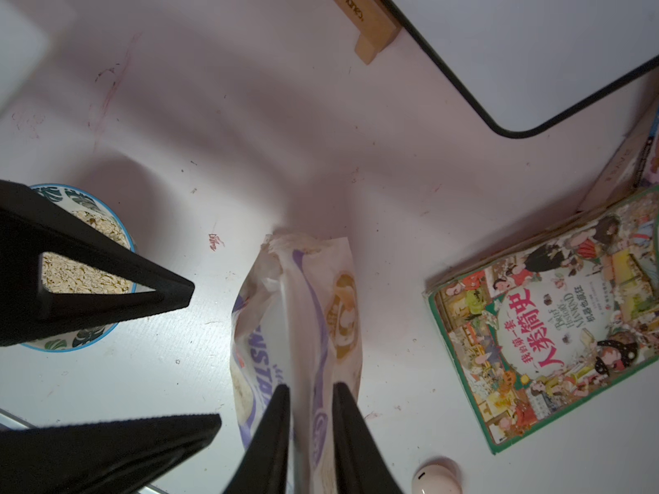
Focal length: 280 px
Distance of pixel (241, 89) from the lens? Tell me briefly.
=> Pixel (241, 89) lies at roughly 25.8 cm from the camera.
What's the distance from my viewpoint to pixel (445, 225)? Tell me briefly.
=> Along the camera's viewing axis, pixel (445, 225) is 29.4 cm out.
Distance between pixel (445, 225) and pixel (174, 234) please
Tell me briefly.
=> A straight line from pixel (445, 225) to pixel (174, 234) would be 27.1 cm long.
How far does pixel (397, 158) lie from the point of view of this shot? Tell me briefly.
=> Looking through the camera, pixel (397, 158) is about 28.3 cm away.
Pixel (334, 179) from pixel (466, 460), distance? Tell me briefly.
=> From pixel (334, 179) to pixel (466, 460) it is 31.3 cm.
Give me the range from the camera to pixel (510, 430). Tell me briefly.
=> Pixel (510, 430) has a depth from the camera of 31.3 cm.
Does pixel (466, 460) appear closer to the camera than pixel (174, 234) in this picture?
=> no
